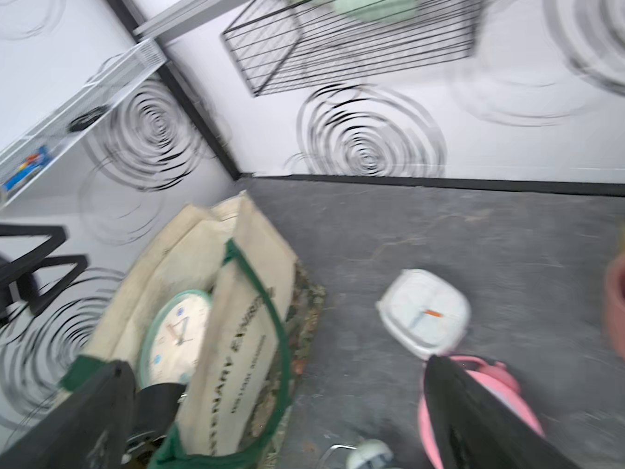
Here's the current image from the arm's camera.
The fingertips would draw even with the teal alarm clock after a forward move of 219mm.
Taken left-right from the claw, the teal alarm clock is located 135mm to the left.
